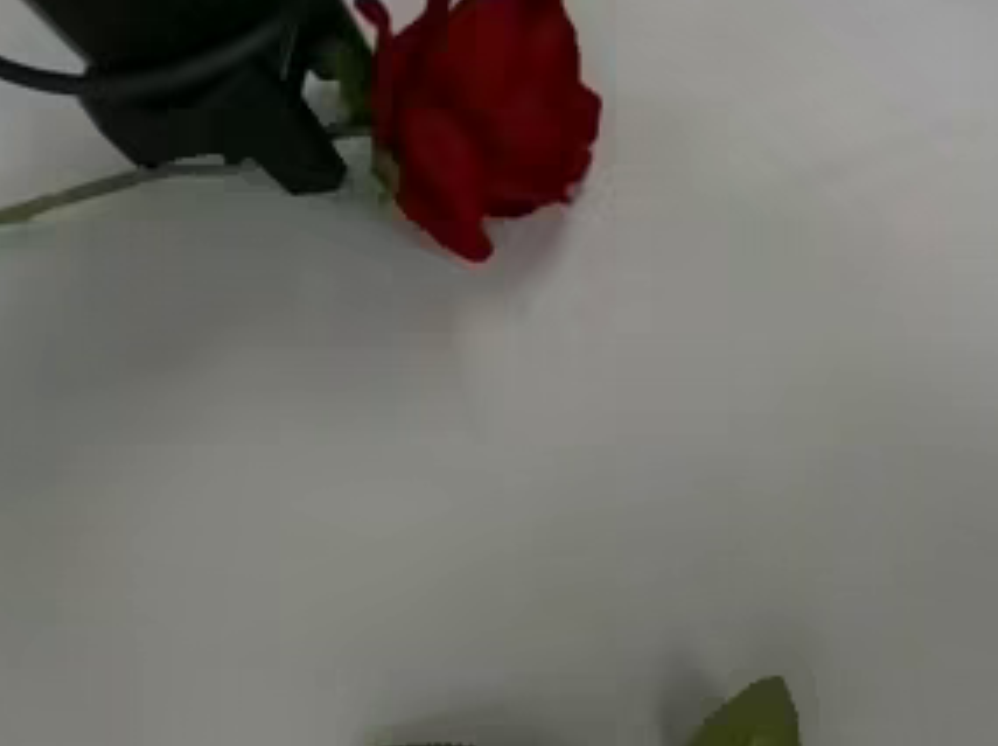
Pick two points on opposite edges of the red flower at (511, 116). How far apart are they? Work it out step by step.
Actual size: about 7.3 cm
Opposite edges: (377, 136), (599, 103)
Size in pixels = sqrt((599 - 377)^2 + (136 - 103)^2) = 224 px
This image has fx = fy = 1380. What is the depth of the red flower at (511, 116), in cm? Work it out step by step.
Depth = focal length * actual size / size in pixels = 1380 * 7.3 / 224 = 45.0 cm
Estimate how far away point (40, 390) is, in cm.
44.5
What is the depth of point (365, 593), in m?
0.398
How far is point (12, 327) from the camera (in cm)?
45.8
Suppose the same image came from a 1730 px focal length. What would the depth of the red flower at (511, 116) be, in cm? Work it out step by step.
Depth = focal length * actual size / size in pixels = 1730 * 7.3 / 224 = 56.4 cm
